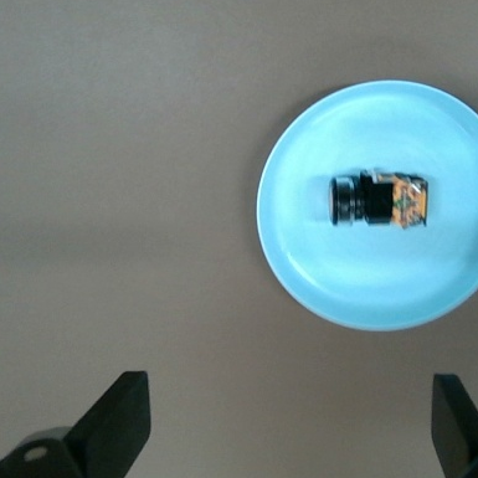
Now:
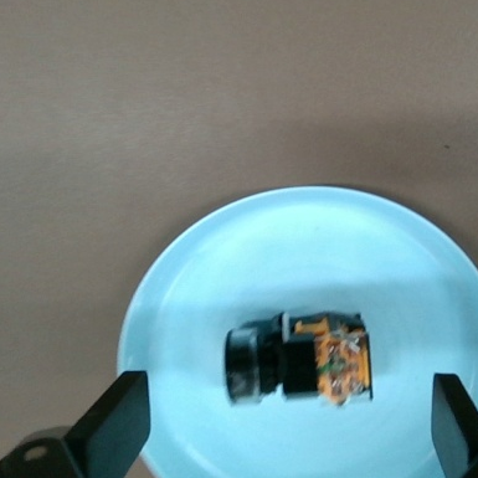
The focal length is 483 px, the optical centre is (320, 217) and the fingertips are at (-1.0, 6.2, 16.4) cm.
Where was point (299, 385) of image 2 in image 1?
[381, 212]
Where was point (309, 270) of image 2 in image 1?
[386, 141]
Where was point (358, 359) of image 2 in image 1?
[419, 198]
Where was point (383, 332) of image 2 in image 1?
[432, 186]
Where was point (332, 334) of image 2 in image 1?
[403, 181]
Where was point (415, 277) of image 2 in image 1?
[456, 151]
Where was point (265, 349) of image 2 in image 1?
[359, 188]
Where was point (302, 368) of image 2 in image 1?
[383, 201]
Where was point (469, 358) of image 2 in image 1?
out of view
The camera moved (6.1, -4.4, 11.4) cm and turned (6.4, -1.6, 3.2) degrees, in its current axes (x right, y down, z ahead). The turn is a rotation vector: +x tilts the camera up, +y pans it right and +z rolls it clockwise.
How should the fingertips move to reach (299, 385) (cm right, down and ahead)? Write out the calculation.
Same point in image 1: (381, 212)
Lens distortion: small
Without the rotation = (381, 212) rotated by (-6.4, 1.6, -3.2) degrees = (396, 262)
Shift in y = 262 - 385 = -123 px
Pixels from centre = 262 - 217 = 45 px
Depth = (focal length * move down - pixels from centre * move ahead) / shift = (483 * (-4.4) - 45 * 11.4) / (-123) = (-2125.2 - 513) / (-123) = -2638.2 / (-123) = 21.4 cm
Right of the camera = (x - centre x) * depth / focal length = (299 - 320) * 21.4 / 483 = -0.9 cm
Down from the camera = (y - centre y) * depth / focal length = (385 - 217) * 21.4 / 483 = 7.4 cm
From the fingertips = (right, down, depth) - fingertips = (-0.9, 7.4, 21.4) - (-1.0, 6.2, 16.4) = (0.1, 1.2, 5.0) cm
Would closing now pinch that exact spot? no
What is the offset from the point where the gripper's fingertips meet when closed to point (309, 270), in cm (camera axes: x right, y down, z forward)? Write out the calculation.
Same point in image 1: (386, 141)
Lens distortion: small
Without the rotation = (386, 141) rotated by (-6.4, 1.6, -3.2) degrees = (396, 191)
Shift in x = 396 - 309 = 87 px
Pixels from centre = 396 - 320 = 76 px
Depth = (focal length * move right - pixels from centre * move ahead) / shift = (483 * 6.1 - 76 * 11.4) / 87 = (2946.3 - 866.4) / 87 = 2079.9 / 87 = 23.9 cm
Right of the camera = (x - centre x) * depth / focal length = (309 - 320) * 23.9 / 483 = -0.5 cm
Down from the camera = (y - centre y) * depth / focal length = (270 - 217) * 23.9 / 483 = 2.6 cm
From the fingertips = (right, down, depth) - fingertips = (-0.5, 2.6, 23.9) - (-1.0, 6.2, 16.4) = (0.5, -3.6, 7.5) cm
Would closing now pinch that exact spot? no
